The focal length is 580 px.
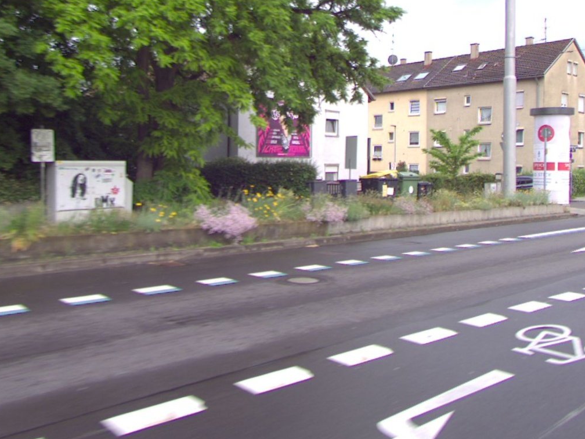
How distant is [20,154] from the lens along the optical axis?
13.4 metres

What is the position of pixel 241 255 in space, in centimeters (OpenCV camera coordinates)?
(-98, 64, 1103)

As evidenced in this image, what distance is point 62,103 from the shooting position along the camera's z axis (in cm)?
1184

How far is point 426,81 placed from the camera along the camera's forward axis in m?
49.9

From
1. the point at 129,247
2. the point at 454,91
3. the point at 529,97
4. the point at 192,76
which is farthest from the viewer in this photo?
the point at 454,91

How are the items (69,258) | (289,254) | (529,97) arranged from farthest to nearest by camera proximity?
(529,97), (289,254), (69,258)

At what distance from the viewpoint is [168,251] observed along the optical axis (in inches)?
398

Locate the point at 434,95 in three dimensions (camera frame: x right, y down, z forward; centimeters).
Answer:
(1188, -1008, 4904)

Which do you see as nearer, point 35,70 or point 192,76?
point 35,70

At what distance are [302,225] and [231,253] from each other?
2.56 meters

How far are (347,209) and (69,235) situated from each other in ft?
22.4

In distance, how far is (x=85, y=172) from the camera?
559 inches

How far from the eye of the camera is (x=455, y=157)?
2764cm

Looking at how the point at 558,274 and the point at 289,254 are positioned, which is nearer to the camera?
the point at 558,274

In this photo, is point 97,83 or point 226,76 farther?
point 226,76

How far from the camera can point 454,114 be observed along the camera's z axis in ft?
157

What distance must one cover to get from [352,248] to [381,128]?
42.8 metres

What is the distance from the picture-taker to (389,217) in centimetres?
1541

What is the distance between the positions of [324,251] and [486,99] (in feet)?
126

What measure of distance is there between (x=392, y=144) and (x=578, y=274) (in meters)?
44.3

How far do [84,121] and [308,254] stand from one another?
7260 millimetres

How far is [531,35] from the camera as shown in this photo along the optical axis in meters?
47.6

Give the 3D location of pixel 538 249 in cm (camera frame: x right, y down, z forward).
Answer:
(497, 57, 1224)
